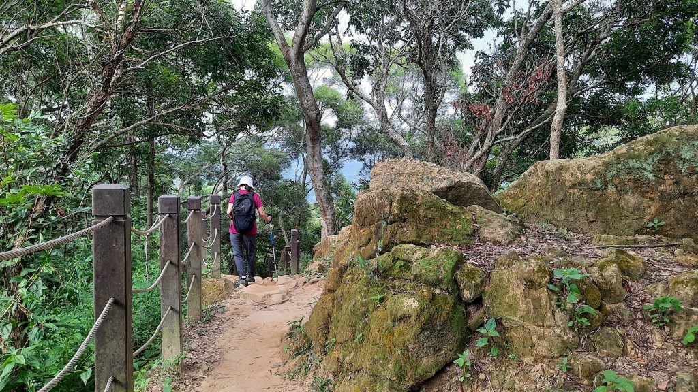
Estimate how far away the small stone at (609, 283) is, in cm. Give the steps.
Edges: (598, 259), (619, 302)
True span ≈ 31.0 cm
Span in the image = √((619 − 598)² + (302 − 259)²) = 48 px
Focal length ≈ 380 px
Depth = focal length × true span ÷ span in the image = 380 × 31.0 ÷ 48 = 245.4 cm
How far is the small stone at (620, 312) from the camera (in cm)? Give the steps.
Edges: (607, 304), (631, 323)
True span ≈ 18.7 cm
Span in the image = √((631 − 607)² + (323 − 304)²) = 31 px
Depth = focal length × true span ÷ span in the image = 380 × 18.7 ÷ 31 = 229.2 cm
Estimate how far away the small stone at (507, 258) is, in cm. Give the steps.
Edges: (493, 268), (518, 253)
True span ≈ 20.1 cm
Span in the image = √((518 − 493)² + (268 − 253)²) = 29 px
Depth = focal length × true span ÷ span in the image = 380 × 20.1 ÷ 29 = 263.4 cm
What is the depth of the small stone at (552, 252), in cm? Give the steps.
Edges: (540, 251), (566, 254)
True span ≈ 19.5 cm
Span in the image = √((566 − 540)² + (254 − 251)²) = 26 px
Depth = focal length × true span ÷ span in the image = 380 × 19.5 ÷ 26 = 285.0 cm
